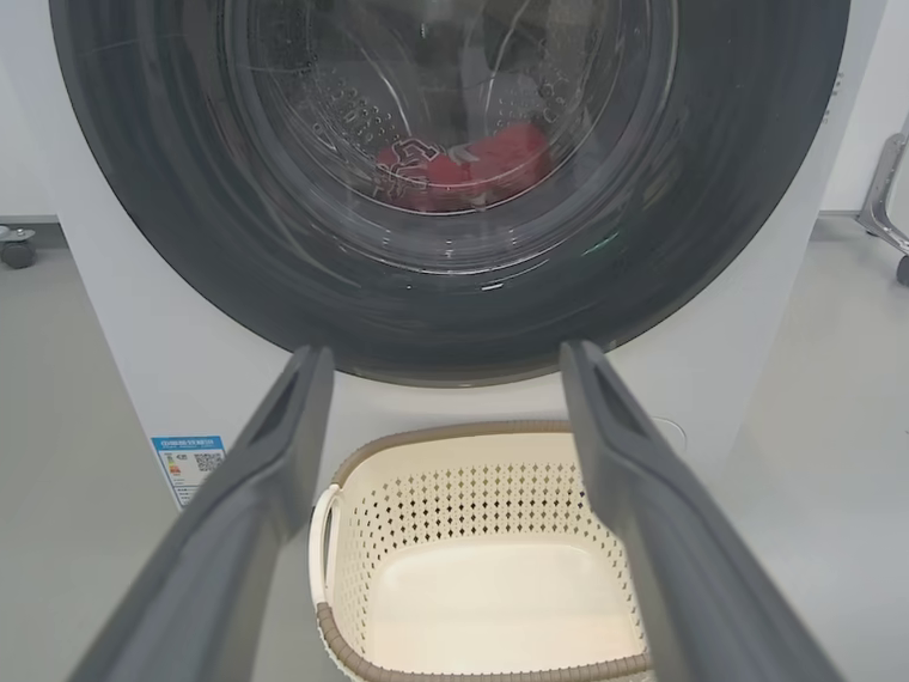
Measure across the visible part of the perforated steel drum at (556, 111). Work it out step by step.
Real size ≈ 44.4 cm
Edge pixels: (77, 111), (819, 111)
Size in pixels = 819 − 77 = 742 px
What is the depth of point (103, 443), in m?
0.701
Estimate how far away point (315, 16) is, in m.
0.410
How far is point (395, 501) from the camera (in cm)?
53.3
